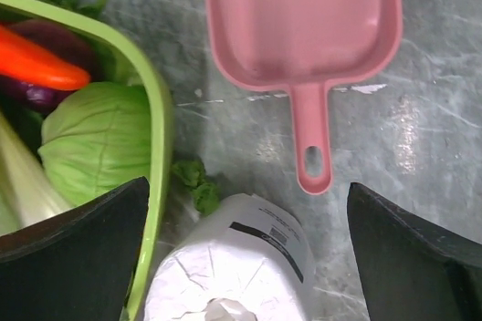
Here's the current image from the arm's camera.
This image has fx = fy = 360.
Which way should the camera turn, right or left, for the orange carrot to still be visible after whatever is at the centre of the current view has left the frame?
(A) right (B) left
B
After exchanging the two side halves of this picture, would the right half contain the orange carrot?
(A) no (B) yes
B
